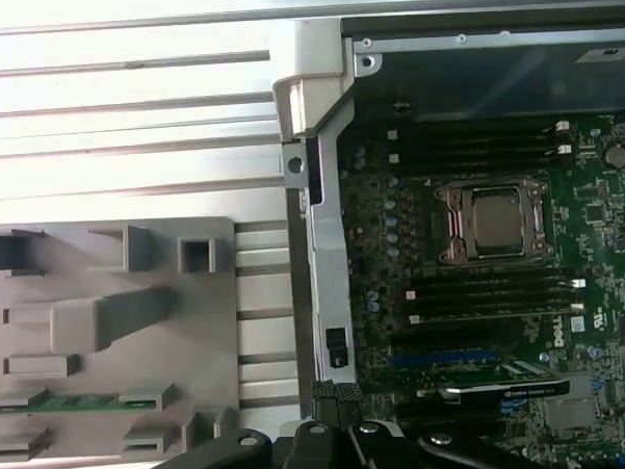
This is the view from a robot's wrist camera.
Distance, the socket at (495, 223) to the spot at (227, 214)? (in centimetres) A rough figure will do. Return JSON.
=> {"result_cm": 24}
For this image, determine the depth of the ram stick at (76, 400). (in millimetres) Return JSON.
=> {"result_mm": 343}
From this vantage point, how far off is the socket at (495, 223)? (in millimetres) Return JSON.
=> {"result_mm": 356}
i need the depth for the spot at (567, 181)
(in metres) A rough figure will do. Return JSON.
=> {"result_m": 0.37}
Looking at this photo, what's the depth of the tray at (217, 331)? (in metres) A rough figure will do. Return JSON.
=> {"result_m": 0.36}
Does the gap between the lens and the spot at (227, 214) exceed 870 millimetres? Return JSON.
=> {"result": false}
